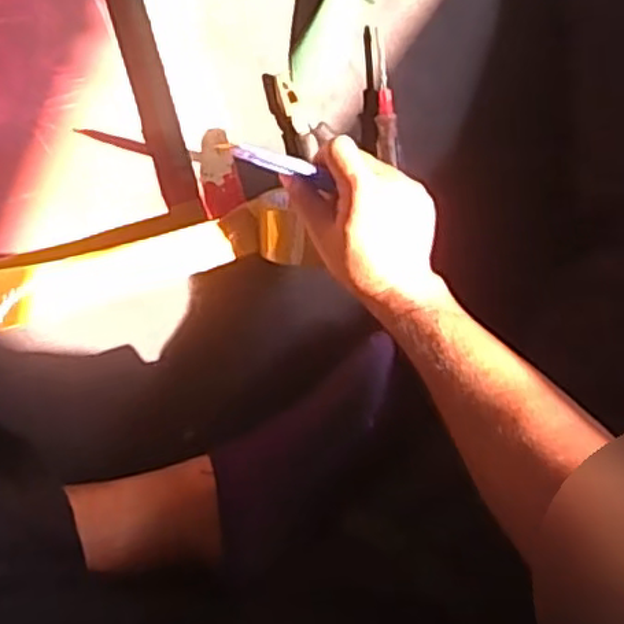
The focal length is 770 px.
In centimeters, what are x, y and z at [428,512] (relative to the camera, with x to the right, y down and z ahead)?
(8.4, 14.6, 59.0)

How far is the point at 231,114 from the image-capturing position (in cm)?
65.4

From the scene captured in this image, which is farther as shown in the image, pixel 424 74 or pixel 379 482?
pixel 424 74

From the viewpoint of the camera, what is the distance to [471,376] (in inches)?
20.57

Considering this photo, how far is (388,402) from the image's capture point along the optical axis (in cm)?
63.2

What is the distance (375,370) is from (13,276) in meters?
0.304

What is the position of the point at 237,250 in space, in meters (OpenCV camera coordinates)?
(-0.063, -0.052, 0.642)

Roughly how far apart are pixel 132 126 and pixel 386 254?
26.4 centimetres

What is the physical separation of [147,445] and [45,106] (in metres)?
0.309

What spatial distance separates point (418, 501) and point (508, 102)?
355mm

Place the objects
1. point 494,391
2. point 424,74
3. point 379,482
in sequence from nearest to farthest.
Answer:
point 494,391, point 379,482, point 424,74

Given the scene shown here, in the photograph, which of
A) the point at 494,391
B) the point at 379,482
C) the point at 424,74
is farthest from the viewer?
the point at 424,74

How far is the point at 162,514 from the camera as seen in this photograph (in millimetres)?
606

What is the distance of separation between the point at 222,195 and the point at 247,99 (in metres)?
0.095

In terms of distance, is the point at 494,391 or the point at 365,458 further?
the point at 365,458

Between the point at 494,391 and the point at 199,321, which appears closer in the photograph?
the point at 494,391

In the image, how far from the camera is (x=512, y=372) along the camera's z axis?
51.9 centimetres

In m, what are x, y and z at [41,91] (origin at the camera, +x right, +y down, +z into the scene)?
(-0.236, -0.193, 0.642)

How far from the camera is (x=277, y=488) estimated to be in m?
0.643

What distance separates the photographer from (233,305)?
0.673m

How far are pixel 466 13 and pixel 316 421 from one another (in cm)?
39.1

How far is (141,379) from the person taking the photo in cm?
66.9

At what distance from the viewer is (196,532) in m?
0.610
